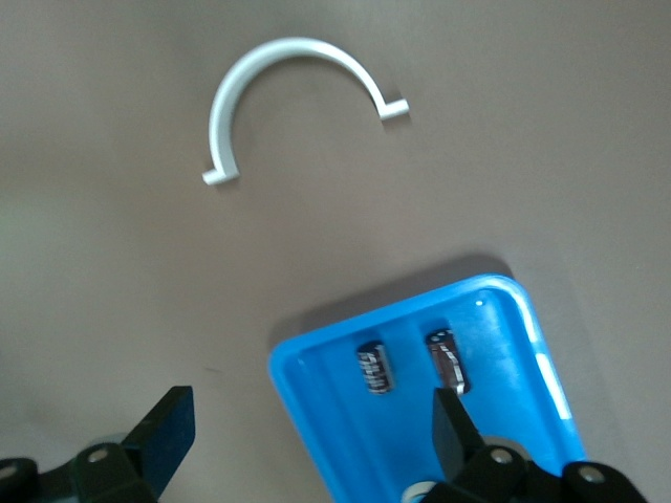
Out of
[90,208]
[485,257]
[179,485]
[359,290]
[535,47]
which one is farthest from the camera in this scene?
[179,485]

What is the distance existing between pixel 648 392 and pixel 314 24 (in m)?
0.467

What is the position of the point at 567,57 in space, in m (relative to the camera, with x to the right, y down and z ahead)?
(0.188, -0.164, 0.331)

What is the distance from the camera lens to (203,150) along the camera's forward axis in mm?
405

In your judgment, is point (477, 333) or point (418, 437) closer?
point (477, 333)

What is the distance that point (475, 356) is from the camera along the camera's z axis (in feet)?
1.345

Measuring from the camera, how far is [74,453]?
54.5 centimetres

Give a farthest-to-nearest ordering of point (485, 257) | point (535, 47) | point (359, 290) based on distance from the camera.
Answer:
point (359, 290)
point (485, 257)
point (535, 47)

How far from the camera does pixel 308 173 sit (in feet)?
1.287

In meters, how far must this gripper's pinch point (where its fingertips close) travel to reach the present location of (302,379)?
0.289

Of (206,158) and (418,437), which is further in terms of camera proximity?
(418,437)

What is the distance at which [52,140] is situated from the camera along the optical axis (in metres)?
0.430

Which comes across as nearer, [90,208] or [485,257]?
[485,257]

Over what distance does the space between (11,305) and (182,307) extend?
234mm

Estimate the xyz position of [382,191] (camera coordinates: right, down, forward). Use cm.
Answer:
(4.1, -6.1, 38.5)

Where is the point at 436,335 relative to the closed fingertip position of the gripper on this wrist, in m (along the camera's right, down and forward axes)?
(0.106, 0.016, 0.231)

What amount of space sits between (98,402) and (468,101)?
1.819 feet

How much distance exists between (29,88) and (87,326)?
0.880 feet

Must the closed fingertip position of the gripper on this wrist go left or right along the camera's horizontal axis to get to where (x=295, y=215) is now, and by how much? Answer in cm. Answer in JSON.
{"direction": "left", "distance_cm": 3.3}

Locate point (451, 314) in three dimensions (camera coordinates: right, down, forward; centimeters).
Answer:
(11.2, 5.9, 40.3)

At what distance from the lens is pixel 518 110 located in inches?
13.67

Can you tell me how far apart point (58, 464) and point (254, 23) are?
0.618 metres

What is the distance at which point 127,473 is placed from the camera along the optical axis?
9.5 centimetres

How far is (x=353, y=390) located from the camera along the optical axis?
444mm

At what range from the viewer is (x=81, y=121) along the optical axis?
1.374ft

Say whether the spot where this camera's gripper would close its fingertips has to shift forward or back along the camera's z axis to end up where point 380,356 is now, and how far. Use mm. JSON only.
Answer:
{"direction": "forward", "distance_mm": 236}

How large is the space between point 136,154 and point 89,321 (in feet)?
0.703
